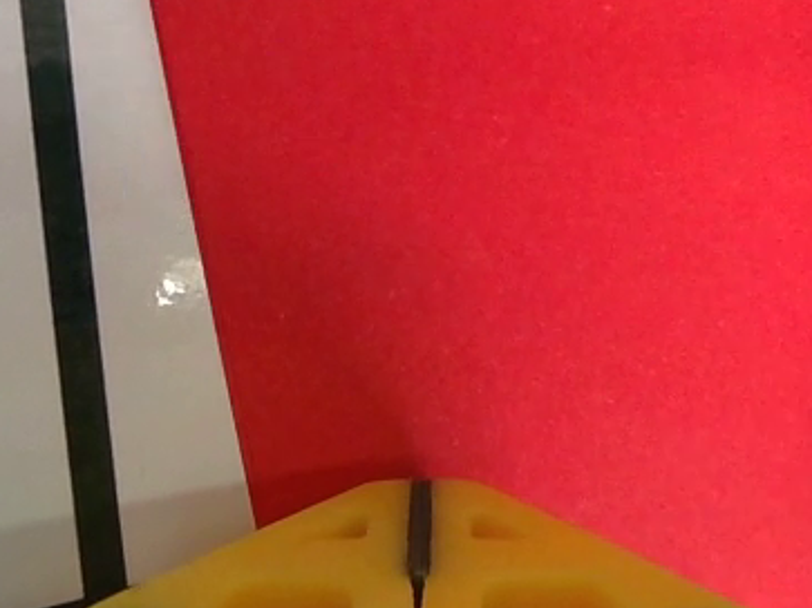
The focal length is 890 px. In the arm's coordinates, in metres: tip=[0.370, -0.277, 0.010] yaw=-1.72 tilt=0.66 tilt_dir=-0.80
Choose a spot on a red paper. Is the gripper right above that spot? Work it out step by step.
Red paper: at (540, 137)
Spot straight below the gripper: (410, 520)
Gap right in the picture ≈ 0.014 m
Gap up in the picture ≈ 0.043 m
Picture right, in the arm's axes = (cos(yaw), sin(yaw)) = (cos(-1.72), sin(-1.72)) = (-0.149, -0.989)
Picture up, in the arm's axes = (-sin(yaw), cos(yaw)) = (0.989, -0.149)
Move = gap right * picture right + gap up * picture up = 0.014 * (-0.149, -0.989) + 0.043 * (0.989, -0.149) = (0.040, -0.020) m
Goal = tip + move = (0.370, -0.277) + (0.040, -0.020) = (0.410, -0.297) m
Distance to move = sqrt(0.040^2 + (-0.020)^2) = 0.045 m
Lined up (within 0.02 m)? 0.045 >= 0.02, so no
